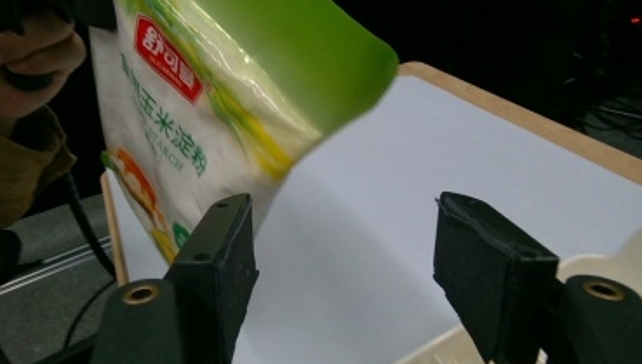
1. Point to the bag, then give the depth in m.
(207, 80), 0.14 meters
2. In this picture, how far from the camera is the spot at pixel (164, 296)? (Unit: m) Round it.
0.06 meters
